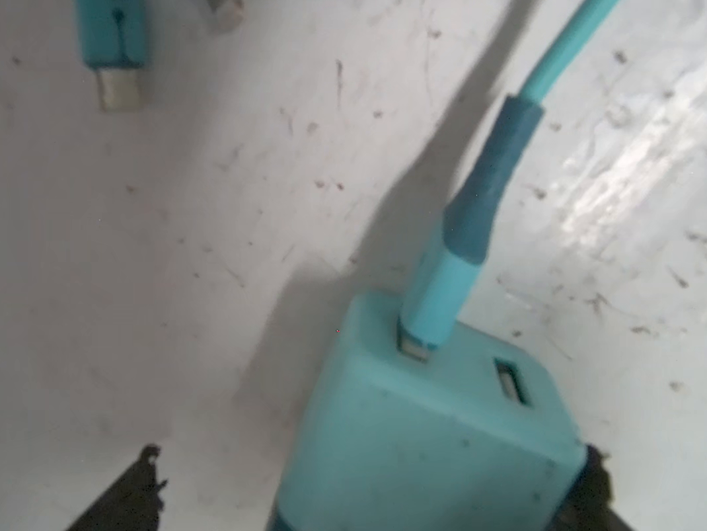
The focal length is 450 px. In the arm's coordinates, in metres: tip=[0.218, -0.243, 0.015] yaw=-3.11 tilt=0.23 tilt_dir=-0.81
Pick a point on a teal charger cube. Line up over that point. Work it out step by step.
Teal charger cube: at (425, 470)
Where the gripper would land: (338, 484)
Gap right in the image ≈ 0.017 m
Gap up in the image ≈ 0.023 m
Image right, in the arm's axes = (cos(yaw), sin(yaw)) = (cos(-3.11), sin(-3.11)) = (-1.000, -0.032)
Image up, in the arm's axes = (-sin(yaw), cos(yaw)) = (0.032, -1.000)
Move = gap right × image right + gap up × image up = 0.017 × (-1.000, -0.032) + 0.023 × (0.032, -1.000) = (-0.016, -0.024) m
Goal = tip + move = (0.218, -0.243) + (-0.016, -0.024) = (0.202, -0.267) m
Distance to move = √((-0.016)² + (-0.024)²) = 0.029 m
Lined up before moving (within 0.02 m)? 0.029 ≥ 0.02, so no
